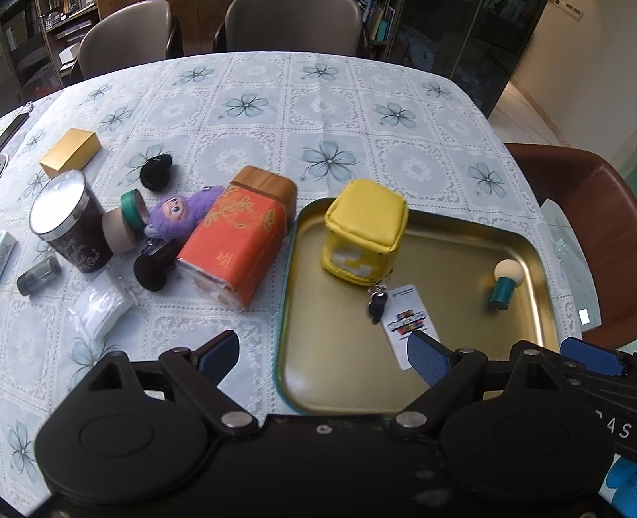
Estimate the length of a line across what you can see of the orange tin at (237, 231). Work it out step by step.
Actual size ≈ 7.2 cm
Edges: (207, 214), (277, 253)
Size in pixels = sqrt((277 - 207)^2 + (253 - 214)^2) = 80 px
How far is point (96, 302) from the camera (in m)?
0.227
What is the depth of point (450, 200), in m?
0.370
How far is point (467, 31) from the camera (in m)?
1.199
